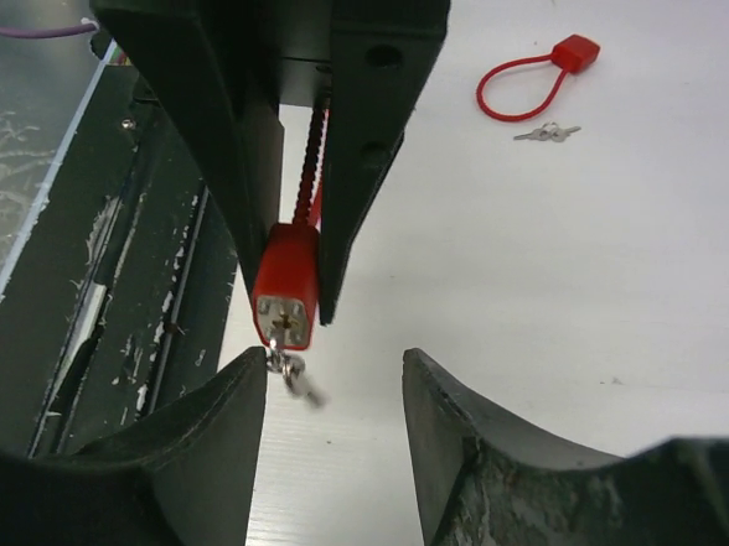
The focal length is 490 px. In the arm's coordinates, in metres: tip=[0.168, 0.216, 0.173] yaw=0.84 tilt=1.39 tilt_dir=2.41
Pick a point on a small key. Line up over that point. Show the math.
Small key: pixel (559, 134)
Spot straight below the gripper: (333, 466)
Error right in the image ≈ 0.199 m
Error up in the image ≈ 0.284 m
Image right, in the arm's axes = (cos(yaw), sin(yaw)) = (cos(0.84), sin(0.84)) = (0.667, 0.745)
Image up, in the arm's axes = (-sin(yaw), cos(yaw)) = (-0.745, 0.667)
Move = error right × image right + error up × image up = 0.199 × (0.667, 0.745) + 0.284 × (-0.745, 0.667) = (-0.079, 0.338) m
Target = tip + move = (0.168, 0.216) + (-0.079, 0.338) = (0.089, 0.554) m
Length of the move = √((-0.079)² + 0.338²) = 0.347 m
Lined up already (within 0.02 m)? 0.347 ≥ 0.02, so no
